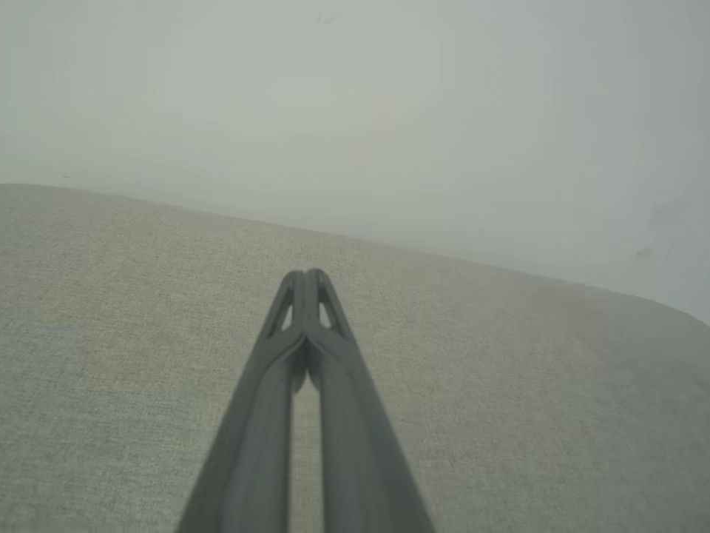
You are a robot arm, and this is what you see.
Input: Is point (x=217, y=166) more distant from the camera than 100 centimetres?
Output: No
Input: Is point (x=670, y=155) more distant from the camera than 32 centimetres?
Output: Yes
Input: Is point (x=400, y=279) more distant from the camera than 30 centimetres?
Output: Yes
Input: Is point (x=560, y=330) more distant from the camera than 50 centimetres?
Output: No
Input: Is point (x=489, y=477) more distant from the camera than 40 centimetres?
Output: No
